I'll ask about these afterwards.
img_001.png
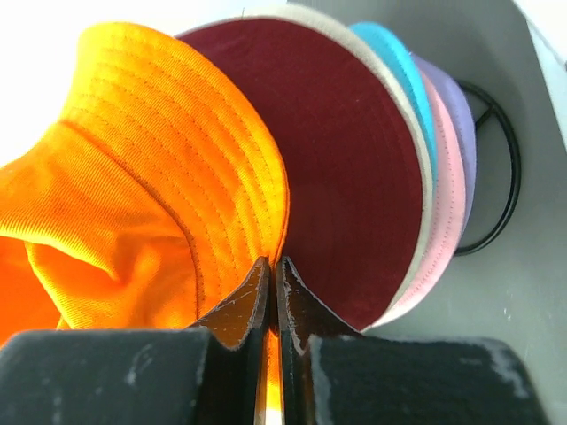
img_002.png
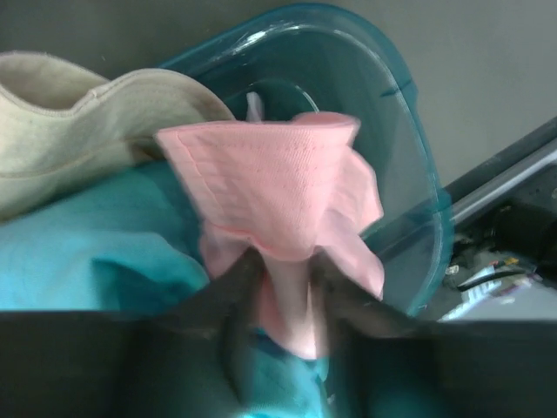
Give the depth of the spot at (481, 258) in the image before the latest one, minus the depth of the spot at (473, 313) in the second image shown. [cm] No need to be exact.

-17 cm.

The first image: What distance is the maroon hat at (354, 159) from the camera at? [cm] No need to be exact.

16 cm.

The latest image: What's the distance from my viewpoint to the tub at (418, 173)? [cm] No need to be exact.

25 cm.

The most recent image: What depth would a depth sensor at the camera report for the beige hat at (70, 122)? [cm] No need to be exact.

12 cm.

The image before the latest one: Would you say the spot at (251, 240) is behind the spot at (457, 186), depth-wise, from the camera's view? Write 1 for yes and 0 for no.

0

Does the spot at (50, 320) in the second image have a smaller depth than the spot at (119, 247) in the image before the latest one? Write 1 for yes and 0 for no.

1

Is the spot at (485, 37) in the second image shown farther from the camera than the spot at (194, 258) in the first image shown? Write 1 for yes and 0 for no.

1

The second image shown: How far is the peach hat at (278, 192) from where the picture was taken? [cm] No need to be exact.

12 cm.

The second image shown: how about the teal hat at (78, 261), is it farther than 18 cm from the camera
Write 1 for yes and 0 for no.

0

